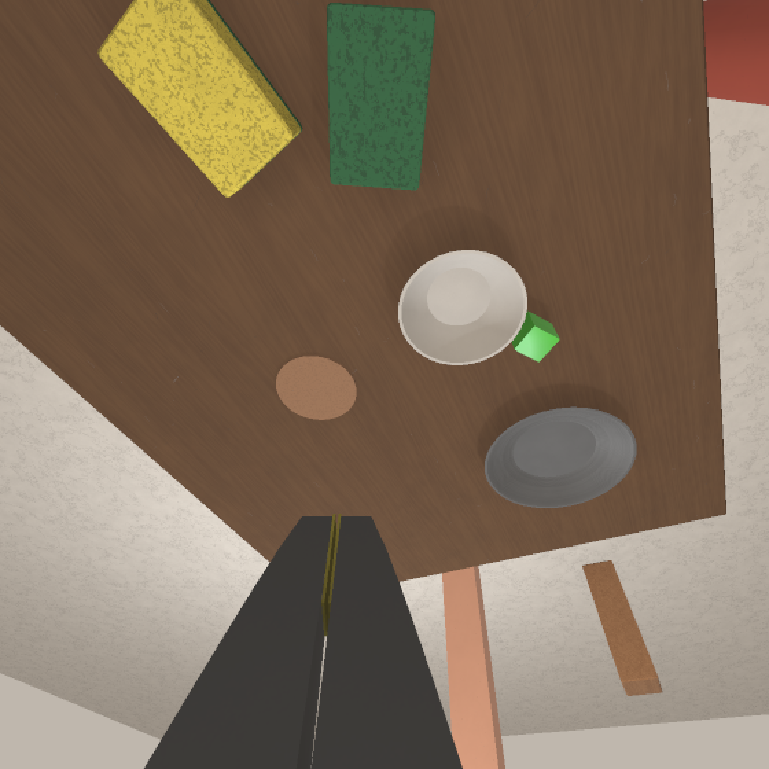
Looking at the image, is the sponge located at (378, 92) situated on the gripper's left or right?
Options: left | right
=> right
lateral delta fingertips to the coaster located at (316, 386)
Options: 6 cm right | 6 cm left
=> 6 cm left
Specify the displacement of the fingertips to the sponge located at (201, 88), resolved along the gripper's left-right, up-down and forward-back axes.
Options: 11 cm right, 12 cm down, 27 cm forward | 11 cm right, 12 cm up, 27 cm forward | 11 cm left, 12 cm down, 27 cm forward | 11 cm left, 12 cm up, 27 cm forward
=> 11 cm left, 12 cm up, 27 cm forward
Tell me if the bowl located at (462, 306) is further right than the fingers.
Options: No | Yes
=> Yes
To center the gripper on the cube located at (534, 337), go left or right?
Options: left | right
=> right
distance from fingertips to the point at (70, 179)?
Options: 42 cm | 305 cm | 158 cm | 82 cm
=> 42 cm
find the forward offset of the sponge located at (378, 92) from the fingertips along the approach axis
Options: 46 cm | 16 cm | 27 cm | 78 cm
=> 27 cm
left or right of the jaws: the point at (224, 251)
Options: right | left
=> left
